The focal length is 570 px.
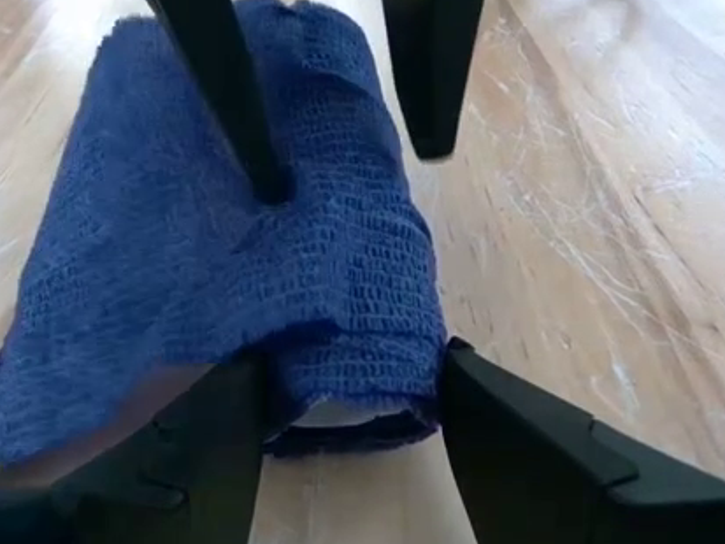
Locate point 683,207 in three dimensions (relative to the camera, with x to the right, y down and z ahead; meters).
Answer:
(0.101, -0.020, 0.193)

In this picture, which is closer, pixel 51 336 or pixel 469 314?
pixel 51 336

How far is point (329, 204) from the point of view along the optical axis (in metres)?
0.103

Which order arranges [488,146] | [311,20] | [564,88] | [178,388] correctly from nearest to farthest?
[178,388] < [311,20] < [488,146] < [564,88]

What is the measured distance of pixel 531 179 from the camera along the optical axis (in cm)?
19.5

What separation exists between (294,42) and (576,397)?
0.102 metres

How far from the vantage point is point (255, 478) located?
0.090 metres

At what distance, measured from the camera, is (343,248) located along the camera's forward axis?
0.326 ft

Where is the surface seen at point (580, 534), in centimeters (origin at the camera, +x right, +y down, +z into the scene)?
(2.4, 2.9, 6.5)

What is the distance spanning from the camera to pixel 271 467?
114 mm

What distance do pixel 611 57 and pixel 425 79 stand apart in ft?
0.637

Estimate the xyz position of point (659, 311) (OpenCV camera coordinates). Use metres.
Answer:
(0.078, 0.011, 0.159)

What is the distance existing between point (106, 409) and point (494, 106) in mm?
184

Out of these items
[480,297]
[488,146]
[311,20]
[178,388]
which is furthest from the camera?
[488,146]

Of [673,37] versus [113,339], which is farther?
[673,37]

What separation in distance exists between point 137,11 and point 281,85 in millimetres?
180

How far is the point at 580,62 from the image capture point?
0.855 feet

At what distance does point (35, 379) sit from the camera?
0.321 ft

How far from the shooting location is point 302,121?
115mm

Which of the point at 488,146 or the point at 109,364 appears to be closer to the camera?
the point at 109,364

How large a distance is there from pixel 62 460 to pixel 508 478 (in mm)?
76

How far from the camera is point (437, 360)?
0.327 feet

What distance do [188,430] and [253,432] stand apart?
20 millimetres
